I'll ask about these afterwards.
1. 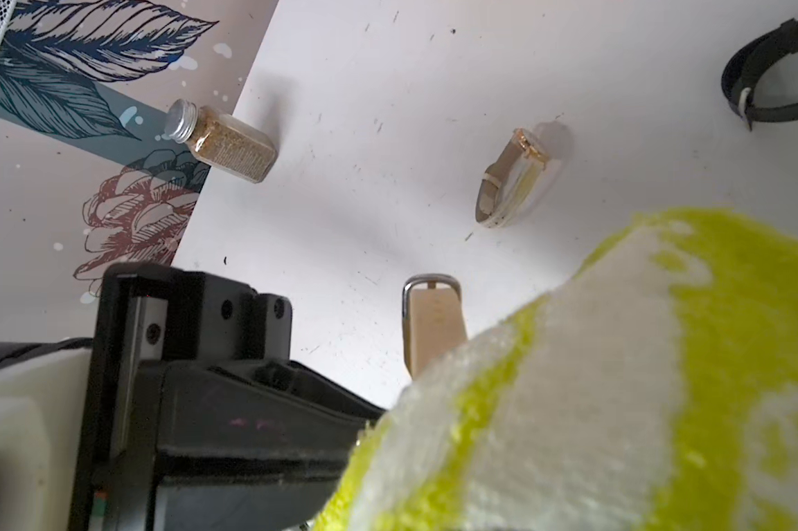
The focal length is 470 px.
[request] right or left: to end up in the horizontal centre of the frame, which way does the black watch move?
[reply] left
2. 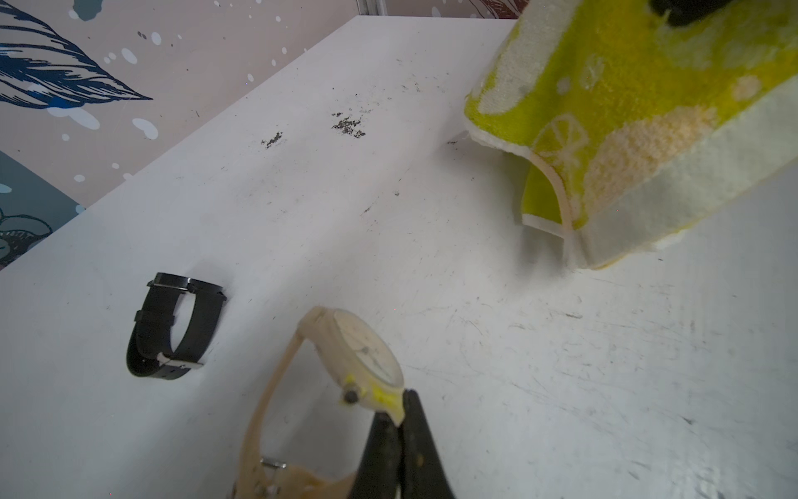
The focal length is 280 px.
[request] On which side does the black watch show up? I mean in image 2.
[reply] left
